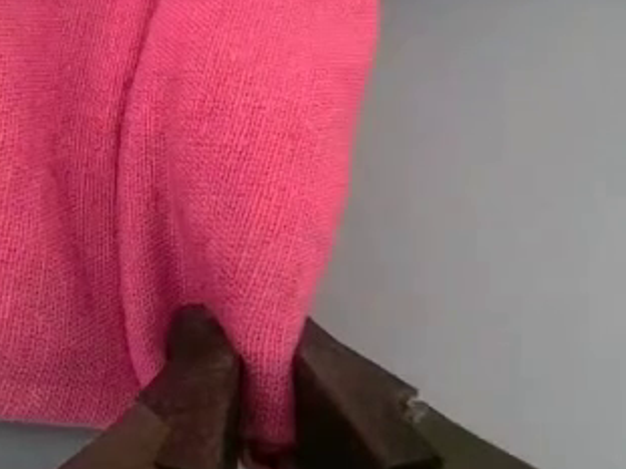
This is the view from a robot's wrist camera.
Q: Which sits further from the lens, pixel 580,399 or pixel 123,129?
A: Pixel 580,399.
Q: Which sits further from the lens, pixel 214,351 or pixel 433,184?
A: Pixel 433,184.
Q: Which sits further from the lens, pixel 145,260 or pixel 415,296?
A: Pixel 415,296.
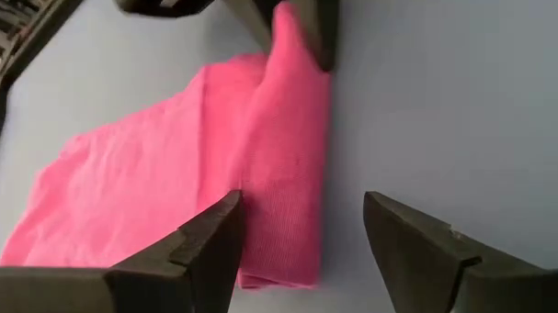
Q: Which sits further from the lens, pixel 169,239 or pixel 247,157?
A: Pixel 247,157.
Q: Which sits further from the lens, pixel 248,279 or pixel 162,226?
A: Pixel 162,226.
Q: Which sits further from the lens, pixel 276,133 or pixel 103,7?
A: Pixel 103,7.
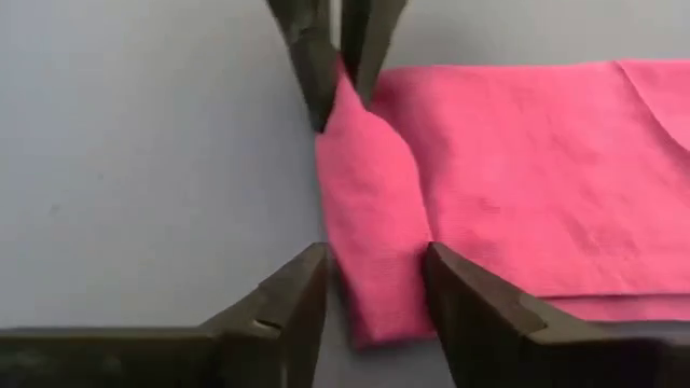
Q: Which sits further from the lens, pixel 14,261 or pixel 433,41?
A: Pixel 433,41.
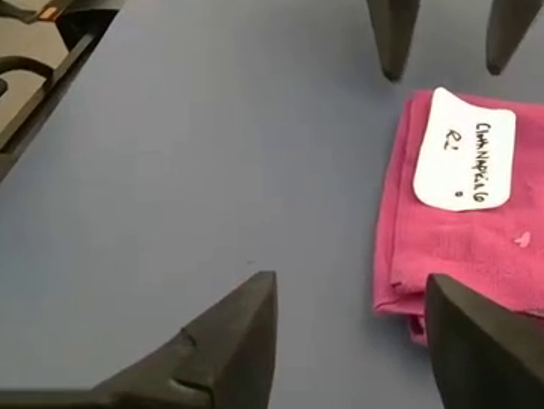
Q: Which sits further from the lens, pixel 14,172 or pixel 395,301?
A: Pixel 14,172.
